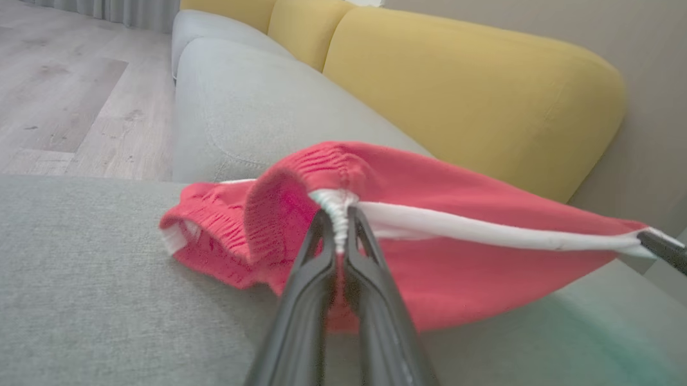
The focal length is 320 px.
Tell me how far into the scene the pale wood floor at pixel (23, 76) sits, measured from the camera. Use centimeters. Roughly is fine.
122 centimeters
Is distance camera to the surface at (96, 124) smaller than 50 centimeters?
Nope
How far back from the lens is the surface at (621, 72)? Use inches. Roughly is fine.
30 inches
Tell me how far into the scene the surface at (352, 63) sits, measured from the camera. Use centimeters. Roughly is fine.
128 centimeters
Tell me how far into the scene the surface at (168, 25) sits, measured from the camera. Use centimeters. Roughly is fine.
294 centimeters
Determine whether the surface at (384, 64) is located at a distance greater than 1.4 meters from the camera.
Nope
